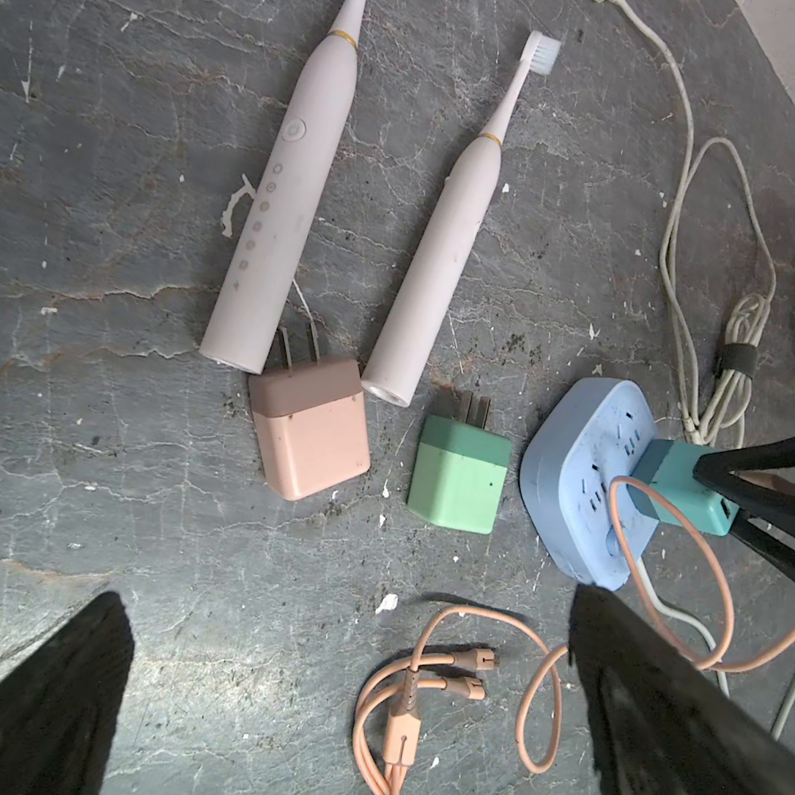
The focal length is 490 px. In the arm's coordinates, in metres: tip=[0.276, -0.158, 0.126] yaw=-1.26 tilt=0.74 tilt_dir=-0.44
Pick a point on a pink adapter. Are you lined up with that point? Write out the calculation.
Pink adapter: pixel (309, 426)
Where the gripper would land if lowered straight down: (198, 499)
Offset right in the image ≈ 0.034 m
Offset up in the image ≈ 0.027 m
Image right, in the arm's axes = (cos(yaw), sin(yaw)) = (cos(-1.26), sin(-1.26)) = (0.306, -0.952)
Image up, in the arm's axes = (-sin(yaw), cos(yaw)) = (0.952, 0.306)
Move = offset right × image right + offset up × image up = 0.034 × (0.306, -0.952) + 0.027 × (0.952, 0.306) = (0.036, -0.024) m
New position = tip + move = (0.276, -0.158) + (0.036, -0.024) = (0.312, -0.182) m
Length of the move = √(0.036² + (-0.024)²) = 0.043 m
Lined up (within 0.02 m)? 0.043 ≥ 0.02, so no
